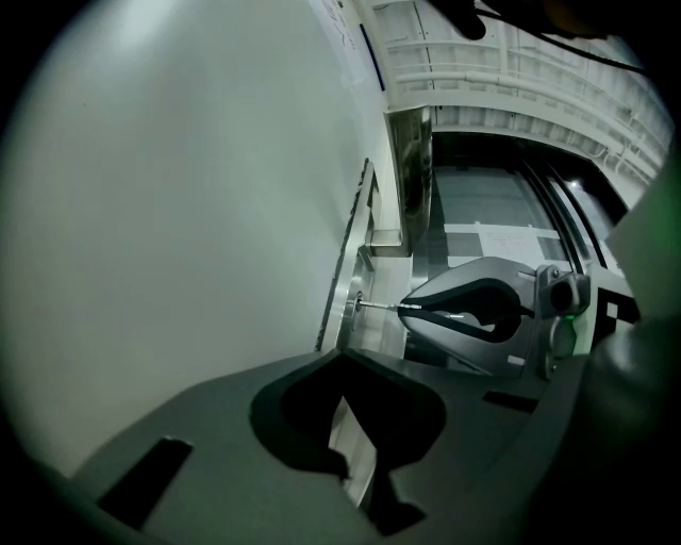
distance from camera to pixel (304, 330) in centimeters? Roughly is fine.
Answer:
10 centimetres, roughly.
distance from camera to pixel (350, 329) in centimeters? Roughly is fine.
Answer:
13 centimetres, roughly.
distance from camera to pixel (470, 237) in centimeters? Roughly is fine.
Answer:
62 centimetres, roughly.
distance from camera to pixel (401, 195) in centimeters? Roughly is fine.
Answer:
10 centimetres, roughly.
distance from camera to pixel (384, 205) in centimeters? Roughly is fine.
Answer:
27 centimetres, roughly.
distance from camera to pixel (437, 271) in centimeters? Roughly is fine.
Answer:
61 centimetres, roughly.
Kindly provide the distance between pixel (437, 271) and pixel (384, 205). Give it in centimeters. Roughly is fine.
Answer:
I get 49 centimetres.
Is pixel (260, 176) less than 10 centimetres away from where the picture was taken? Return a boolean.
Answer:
true
